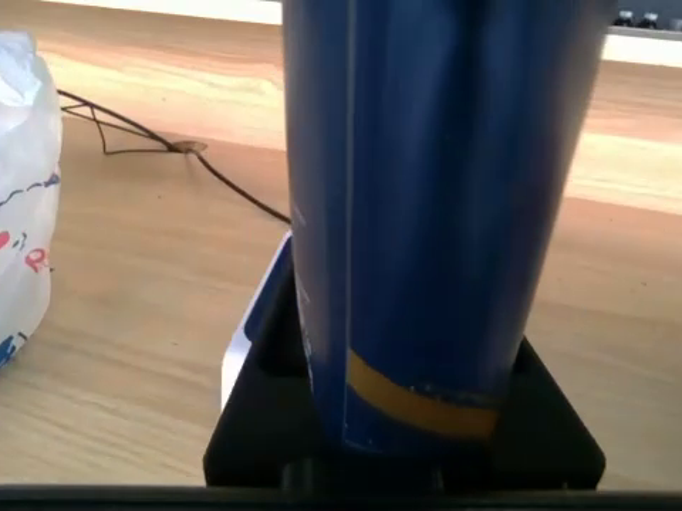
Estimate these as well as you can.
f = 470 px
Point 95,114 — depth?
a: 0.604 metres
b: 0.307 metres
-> a
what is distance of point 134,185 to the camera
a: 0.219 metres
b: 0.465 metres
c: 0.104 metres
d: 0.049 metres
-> b
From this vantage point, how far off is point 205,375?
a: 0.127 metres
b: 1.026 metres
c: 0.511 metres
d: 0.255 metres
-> d
